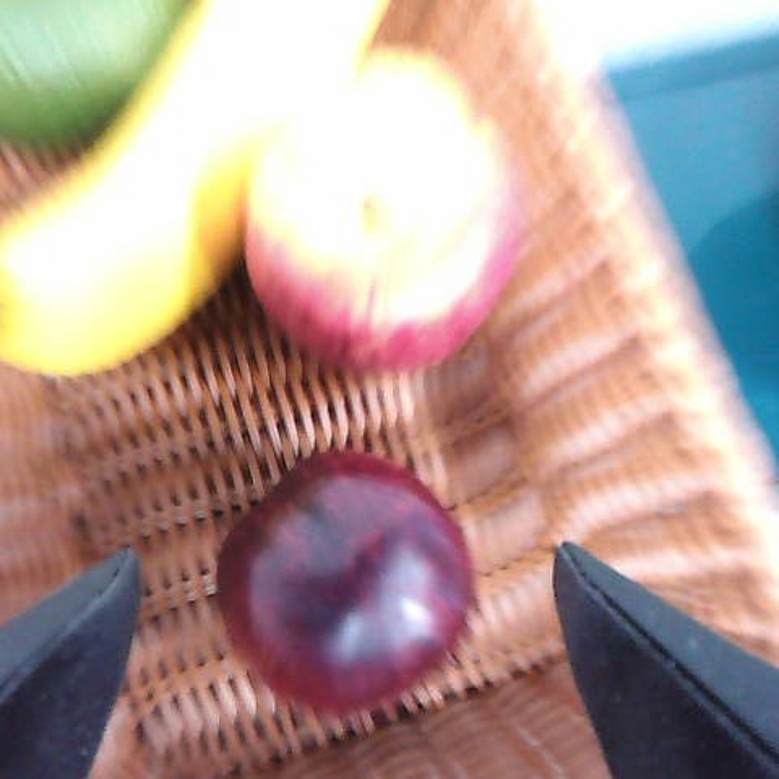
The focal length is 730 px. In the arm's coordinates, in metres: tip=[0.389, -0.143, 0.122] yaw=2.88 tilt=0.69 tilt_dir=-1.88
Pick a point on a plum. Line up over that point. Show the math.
Plum: at (346, 581)
Spot straight below the gripper: (349, 582)
Error right in the picture ~ 0.000 m
Error up in the picture ~ 0.001 m
Picture right, in the arm's axes = (cos(yaw), sin(yaw)) = (cos(2.88), sin(2.88)) = (-0.966, 0.259)
Picture up, in the arm's axes = (-sin(yaw), cos(yaw)) = (-0.259, -0.966)
Move = error right * picture right + error up * picture up = 0.000 * (-0.966, 0.259) + 0.001 * (-0.259, -0.966) = (0.000, -0.001) m
Target = tip + move = (0.389, -0.143) + (0.000, -0.001) = (0.389, -0.144) m
Length of the move = sqrt(0.000**2 + (-0.001)**2) = 0.001 m
Lined up already (within 0.02 m)? 0.001 < 0.02, so yes
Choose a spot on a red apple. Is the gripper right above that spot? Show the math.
Red apple: at (378, 213)
Spot straight below the gripper: (349, 582)
Error right in the picture ~ 0.007 m
Error up in the picture ~ 0.083 m
Picture right, in the arm's axes = (cos(yaw), sin(yaw)) = (cos(2.88), sin(2.88)) = (-0.966, 0.259)
Picture up, in the arm's axes = (-sin(yaw), cos(yaw)) = (-0.259, -0.966)
Move = error right * picture right + error up * picture up = 0.007 * (-0.966, 0.259) + 0.083 * (-0.259, -0.966) = (-0.028, -0.078) m
Target = tip + move = (0.389, -0.143) + (-0.028, -0.078) = (0.361, -0.221) m
Length of the move = sqrt((-0.028)**2 + (-0.078)**2) = 0.083 m
Lined up (within 0.02 m)? 0.083 >= 0.02, so no
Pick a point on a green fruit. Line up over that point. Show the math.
Green fruit: at (31, 55)
Spot straight below the gripper: (349, 582)
Error right in the picture ~ -0.083 m
Error up in the picture ~ 0.134 m
Picture right, in the arm's axes = (cos(yaw), sin(yaw)) = (cos(2.88), sin(2.88)) = (-0.966, 0.259)
Picture up, in the arm's axes = (-sin(yaw), cos(yaw)) = (-0.259, -0.966)
Move = error right * picture right + error up * picture up = -0.083 * (-0.966, 0.259) + 0.134 * (-0.259, -0.966) = (0.045, -0.151) m
Target = tip + move = (0.389, -0.143) + (0.045, -0.151) = (0.434, -0.294) m
Length of the move = sqrt(0.045**2 + (-0.151)**2) = 0.158 m
Lined up already (within 0.02 m)? 0.158 >= 0.02, so no
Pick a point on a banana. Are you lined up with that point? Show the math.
Banana: at (96, 244)
Spot straight below the gripper: (349, 582)
Error right in the picture ~ -0.059 m
Error up in the picture ~ 0.077 m
Picture right, in the arm's axes = (cos(yaw), sin(yaw)) = (cos(2.88), sin(2.88)) = (-0.966, 0.259)
Picture up, in the arm's axes = (-sin(yaw), cos(yaw)) = (-0.259, -0.966)
Move = error right * picture right + error up * picture up = -0.059 * (-0.966, 0.259) + 0.077 * (-0.259, -0.966) = (0.037, -0.090) m
Target = tip + move = (0.389, -0.143) + (0.037, -0.090) = (0.426, -0.233) m
Length of the move = sqrt(0.037**2 + (-0.090)**2) = 0.097 m
Lined up (within 0.02 m)? 0.097 >= 0.02, so no
